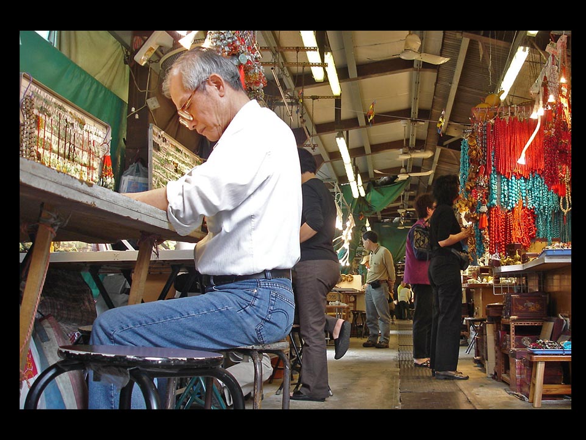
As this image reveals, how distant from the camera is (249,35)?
401cm

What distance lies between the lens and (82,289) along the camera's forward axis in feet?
9.16

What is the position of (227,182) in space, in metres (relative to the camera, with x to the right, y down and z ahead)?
(-0.19, -0.11, 1.64)

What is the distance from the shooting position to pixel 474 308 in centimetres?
786

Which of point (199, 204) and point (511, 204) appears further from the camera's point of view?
point (511, 204)

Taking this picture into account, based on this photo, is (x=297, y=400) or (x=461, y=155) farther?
(x=461, y=155)

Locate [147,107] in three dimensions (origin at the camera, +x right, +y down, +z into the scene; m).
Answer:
(-1.55, -1.20, 6.15)

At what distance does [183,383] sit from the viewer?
10.7 ft

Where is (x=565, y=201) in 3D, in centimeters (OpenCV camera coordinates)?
(252, -17, 533)

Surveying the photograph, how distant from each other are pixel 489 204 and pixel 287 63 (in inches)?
117

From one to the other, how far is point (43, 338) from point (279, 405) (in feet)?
6.90

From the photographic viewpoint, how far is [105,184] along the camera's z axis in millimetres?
2701

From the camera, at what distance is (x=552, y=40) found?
432 centimetres

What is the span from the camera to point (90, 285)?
527 cm

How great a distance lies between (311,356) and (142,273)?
1.93 meters

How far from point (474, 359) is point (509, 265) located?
2019 mm

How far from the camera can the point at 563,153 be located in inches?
190

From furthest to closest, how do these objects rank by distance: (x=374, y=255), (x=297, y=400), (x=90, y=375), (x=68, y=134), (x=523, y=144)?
(x=374, y=255), (x=523, y=144), (x=297, y=400), (x=68, y=134), (x=90, y=375)

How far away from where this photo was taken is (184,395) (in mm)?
2469

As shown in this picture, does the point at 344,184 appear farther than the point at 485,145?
Yes

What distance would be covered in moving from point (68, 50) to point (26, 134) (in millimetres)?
3764

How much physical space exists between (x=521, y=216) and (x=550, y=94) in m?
1.54

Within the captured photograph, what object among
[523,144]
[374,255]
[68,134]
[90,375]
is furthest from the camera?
[374,255]
